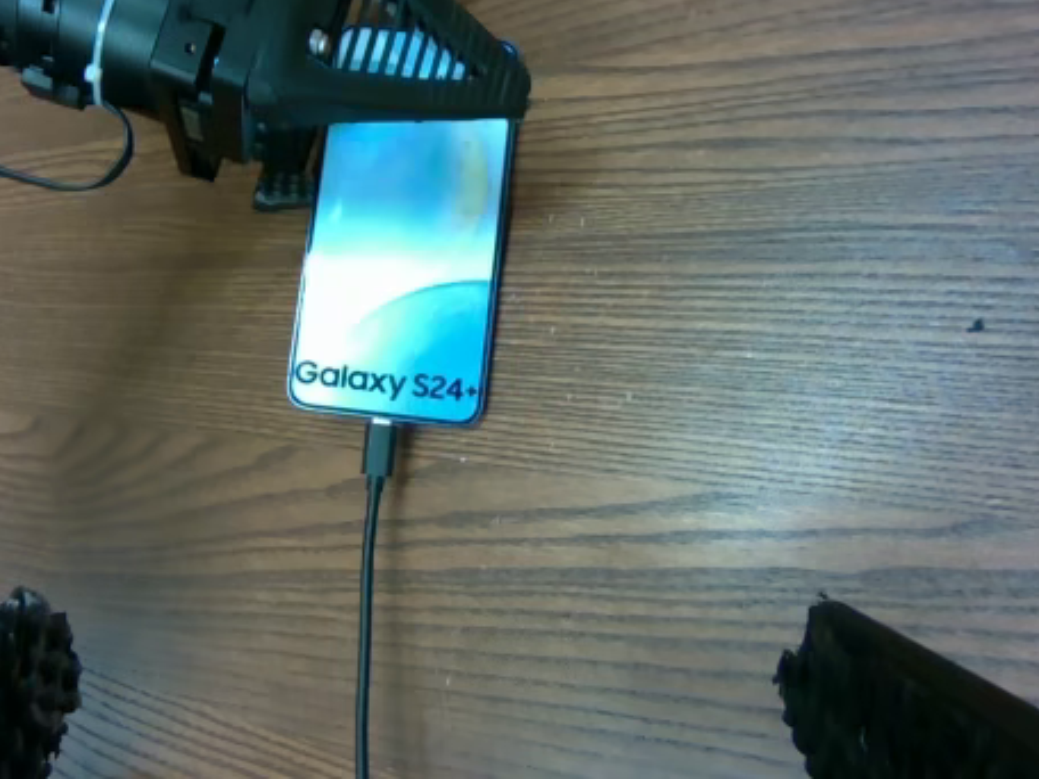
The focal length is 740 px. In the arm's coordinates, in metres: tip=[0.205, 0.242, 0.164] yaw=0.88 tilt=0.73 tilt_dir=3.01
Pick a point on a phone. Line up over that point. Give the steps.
Phone: pixel (408, 228)
Spot straight below the gripper: (670, 550)
Offset right in the picture ≈ -0.096 m
Offset up in the picture ≈ 0.127 m
Picture right, in the arm's axes = (cos(yaw), sin(yaw)) = (cos(0.88), sin(0.88)) = (0.637, 0.771)
Picture up, in the arm's axes = (-sin(yaw), cos(yaw)) = (-0.771, 0.637)
Move = offset right × picture right + offset up × picture up = -0.096 × (0.637, 0.771) + 0.127 × (-0.771, 0.637) = (-0.159, 0.007) m
Target = tip + move = (0.205, 0.242) + (-0.159, 0.007) = (0.046, 0.249) m
Distance to move = √((-0.159)² + 0.007²) = 0.159 m
Lined up to begin with (within 0.02 m)? 0.159 ≥ 0.02, so no
